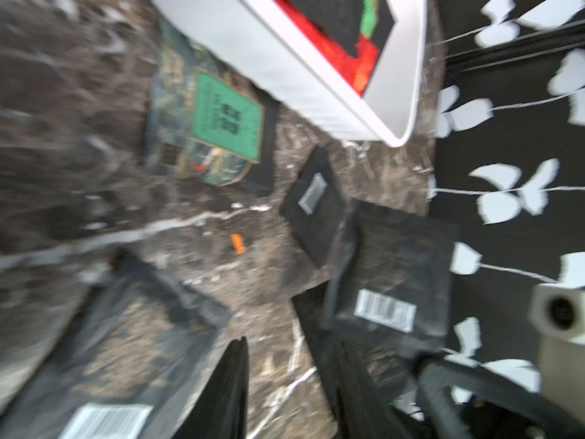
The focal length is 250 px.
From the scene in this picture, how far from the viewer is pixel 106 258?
0.113 meters

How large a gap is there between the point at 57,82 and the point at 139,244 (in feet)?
0.226

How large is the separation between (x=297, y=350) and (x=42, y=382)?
0.178m

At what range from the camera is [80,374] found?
110 millimetres

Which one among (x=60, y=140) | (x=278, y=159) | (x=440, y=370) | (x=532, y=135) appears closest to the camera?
(x=60, y=140)

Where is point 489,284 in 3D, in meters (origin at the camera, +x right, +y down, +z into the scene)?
(0.475, 0.146, 0.585)

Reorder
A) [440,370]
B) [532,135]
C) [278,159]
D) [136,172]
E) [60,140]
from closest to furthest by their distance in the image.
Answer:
[60,140] → [136,172] → [440,370] → [278,159] → [532,135]

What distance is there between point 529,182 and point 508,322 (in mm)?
305

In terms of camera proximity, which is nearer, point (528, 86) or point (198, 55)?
point (198, 55)

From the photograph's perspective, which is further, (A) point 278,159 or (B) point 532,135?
(B) point 532,135

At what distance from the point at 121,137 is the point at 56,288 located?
6.5 centimetres

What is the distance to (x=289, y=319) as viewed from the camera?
0.728ft

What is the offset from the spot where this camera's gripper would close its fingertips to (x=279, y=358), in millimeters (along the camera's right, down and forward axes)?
(-13, 64, 121)

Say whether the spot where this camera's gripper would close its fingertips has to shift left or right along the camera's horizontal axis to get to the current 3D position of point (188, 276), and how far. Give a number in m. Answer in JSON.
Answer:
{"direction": "left", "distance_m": 0.062}

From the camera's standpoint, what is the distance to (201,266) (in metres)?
0.151

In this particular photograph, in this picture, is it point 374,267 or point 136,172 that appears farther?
point 374,267

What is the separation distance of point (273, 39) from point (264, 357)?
0.203m

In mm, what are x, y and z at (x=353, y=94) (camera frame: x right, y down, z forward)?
(35, -67, 139)

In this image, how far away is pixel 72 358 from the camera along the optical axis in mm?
107

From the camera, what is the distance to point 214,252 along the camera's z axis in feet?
0.513

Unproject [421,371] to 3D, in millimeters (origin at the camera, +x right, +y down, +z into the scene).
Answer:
(75, 82, 143)

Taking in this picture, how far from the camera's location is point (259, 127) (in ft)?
0.549

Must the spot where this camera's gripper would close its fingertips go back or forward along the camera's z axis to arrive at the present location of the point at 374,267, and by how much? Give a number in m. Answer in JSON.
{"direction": "forward", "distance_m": 0.065}

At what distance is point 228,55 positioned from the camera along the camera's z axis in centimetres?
13.2

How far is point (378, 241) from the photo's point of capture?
0.167 metres

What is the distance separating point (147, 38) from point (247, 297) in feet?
0.503

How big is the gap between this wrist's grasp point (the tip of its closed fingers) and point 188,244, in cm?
8.5
